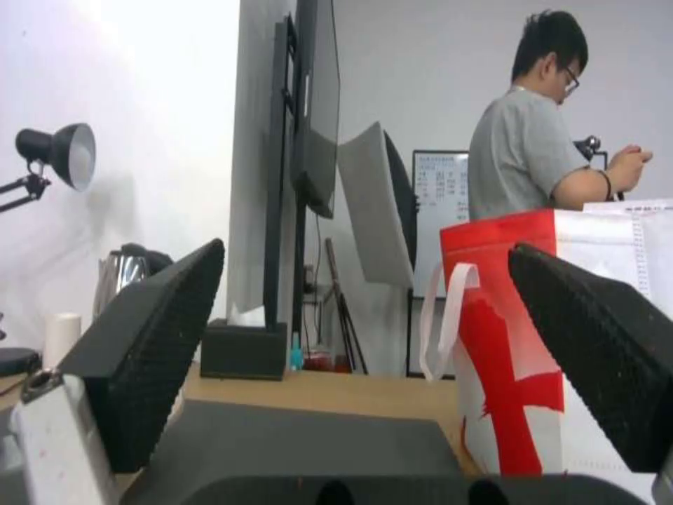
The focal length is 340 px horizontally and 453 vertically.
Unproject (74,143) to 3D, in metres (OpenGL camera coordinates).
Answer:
(-0.591, 0.187, -0.741)

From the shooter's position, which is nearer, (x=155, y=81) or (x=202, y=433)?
(x=202, y=433)

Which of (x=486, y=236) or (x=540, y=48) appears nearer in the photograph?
(x=486, y=236)

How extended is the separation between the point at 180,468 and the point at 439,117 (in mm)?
3072

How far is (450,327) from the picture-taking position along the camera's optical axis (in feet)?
1.382

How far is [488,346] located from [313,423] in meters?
0.364

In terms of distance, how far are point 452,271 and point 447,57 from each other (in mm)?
3099

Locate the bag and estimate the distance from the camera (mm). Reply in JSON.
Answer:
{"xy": [519, 350], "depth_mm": 368}

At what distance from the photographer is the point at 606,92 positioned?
2863mm

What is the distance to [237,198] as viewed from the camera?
97.7 cm

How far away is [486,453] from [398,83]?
122.44 inches

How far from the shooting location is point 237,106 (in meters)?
0.954

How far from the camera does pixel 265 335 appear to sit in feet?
2.731

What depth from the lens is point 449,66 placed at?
3078 millimetres

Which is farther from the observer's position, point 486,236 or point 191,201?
point 191,201

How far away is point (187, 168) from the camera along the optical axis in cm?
94.0

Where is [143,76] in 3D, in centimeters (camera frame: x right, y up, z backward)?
(-55.5, 37.7, -94.2)

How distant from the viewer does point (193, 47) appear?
0.936 m
